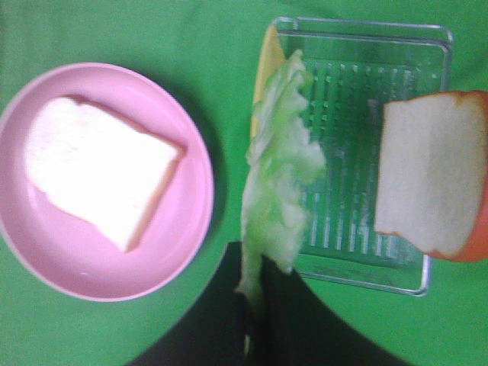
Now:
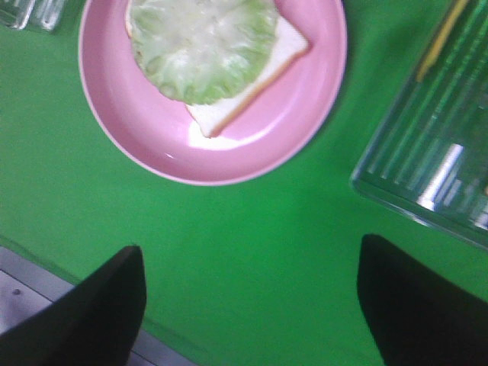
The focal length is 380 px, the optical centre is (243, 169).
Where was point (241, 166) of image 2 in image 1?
[160, 270]
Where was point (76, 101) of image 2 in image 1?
[5, 254]
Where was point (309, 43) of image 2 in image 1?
[182, 148]
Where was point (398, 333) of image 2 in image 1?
on the gripper
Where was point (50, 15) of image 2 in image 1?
out of view
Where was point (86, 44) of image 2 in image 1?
out of view
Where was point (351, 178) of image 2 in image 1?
hidden
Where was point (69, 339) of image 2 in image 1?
on the gripper
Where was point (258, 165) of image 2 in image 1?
[174, 264]
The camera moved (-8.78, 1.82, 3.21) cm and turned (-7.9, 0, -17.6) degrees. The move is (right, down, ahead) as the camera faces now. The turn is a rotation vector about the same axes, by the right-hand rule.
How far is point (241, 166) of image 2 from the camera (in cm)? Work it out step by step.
Match in image 1: (160, 270)
Lens distortion: small
Corrected for the turn = (160, 270) rotated by (7.9, 0, 17.6) degrees = (144, 187)
Shift in x = 144 − 241 = -97 px
Pixels from centre = 144 − 243 = -99 px
Depth = (focal length × move right − pixels from centre × move ahead) ÷ shift = (380 × (-8.78) − (-99) × 3.21) ÷ (-97) = (-3336.4 − (-317.79)) ÷ (-97) = -3018.61 ÷ (-97) = 31.1 cm
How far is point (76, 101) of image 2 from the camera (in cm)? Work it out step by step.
Match in image 1: (5, 254)
Lens distortion: small
Corrected for the turn = (5, 254) rotated by (7.9, 0, 17.6) degrees = (0, 126)
Shift in x = 0 − 76 = -76 px
Pixels from centre = 0 − 243 = -243 px
Depth = (focal length × move right − pixels from centre × move ahead) ÷ shift = (380 × (-8.78) − (-243) × 3.21) ÷ (-76) = (-3336.4 − (-780.03)) ÷ (-76) = -2556.37 ÷ (-76) = 33.6 cm
